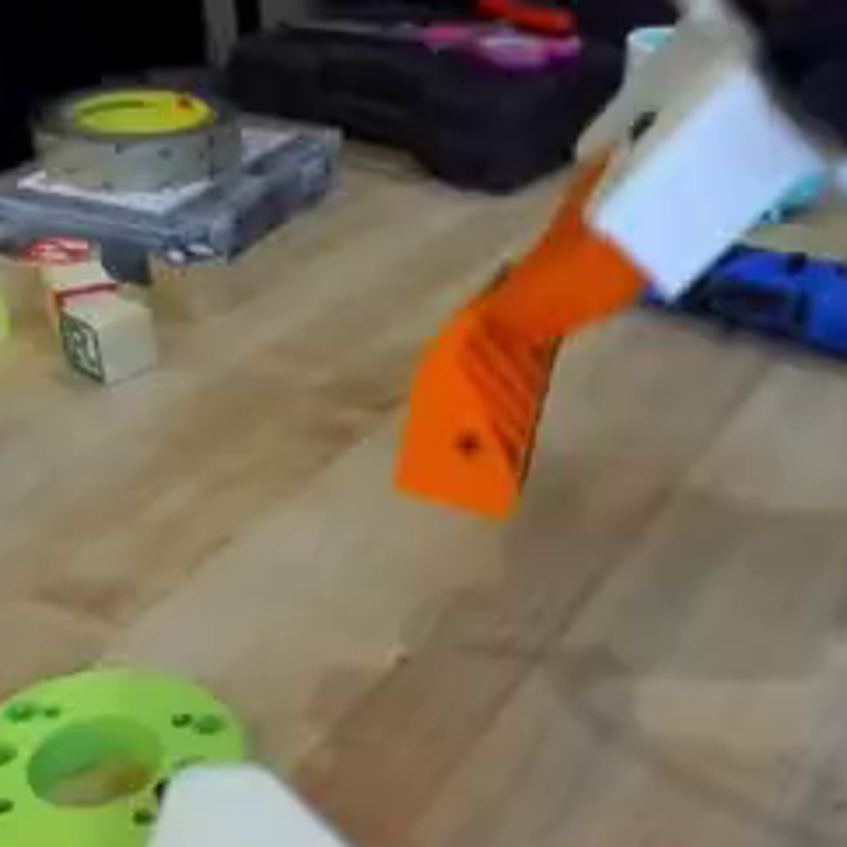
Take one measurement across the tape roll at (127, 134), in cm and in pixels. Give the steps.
Actual size ≈ 10.9 cm
Edges: (36, 138), (239, 138)
Size in the image = 239 − 36 = 203 px
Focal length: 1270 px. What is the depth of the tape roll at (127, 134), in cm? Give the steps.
Distance = focal length × actual size / size in the image = 1270 × 10.9 / 203 = 68.2 cm
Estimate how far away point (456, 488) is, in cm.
38.9
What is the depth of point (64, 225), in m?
0.683
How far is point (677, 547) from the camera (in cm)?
50.7
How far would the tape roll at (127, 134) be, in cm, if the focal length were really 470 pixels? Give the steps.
Distance = focal length × actual size / size in the image = 470 × 10.9 / 203 = 25.2 cm
